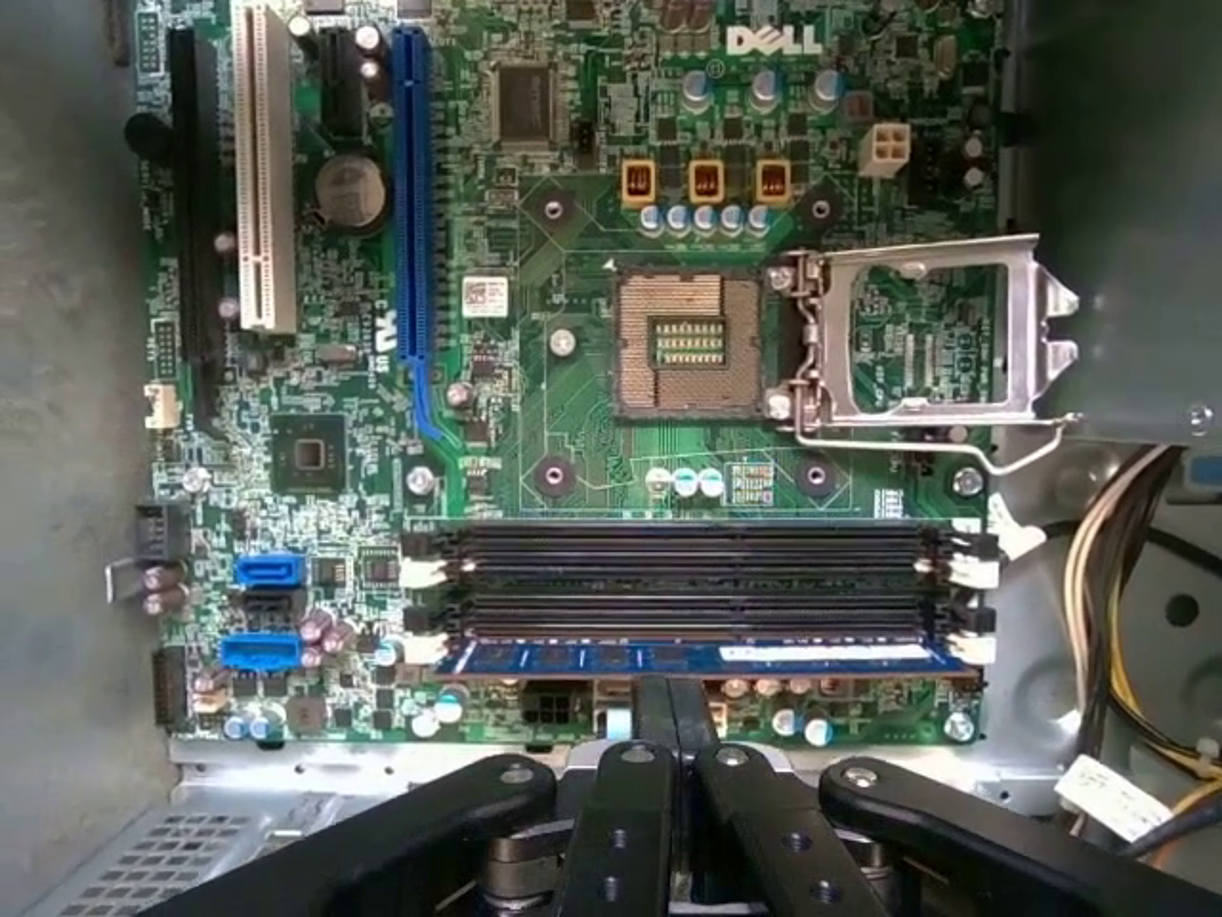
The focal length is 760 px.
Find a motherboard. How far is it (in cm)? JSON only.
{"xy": [554, 411], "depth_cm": 21.6}
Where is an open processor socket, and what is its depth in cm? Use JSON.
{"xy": [684, 346], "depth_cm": 21.4}
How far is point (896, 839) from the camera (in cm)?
10.0
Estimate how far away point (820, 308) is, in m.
0.205
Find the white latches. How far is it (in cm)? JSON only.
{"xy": [422, 652], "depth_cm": 20.4}
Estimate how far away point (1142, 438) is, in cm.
16.4
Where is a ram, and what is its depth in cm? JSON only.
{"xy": [695, 656], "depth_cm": 19.6}
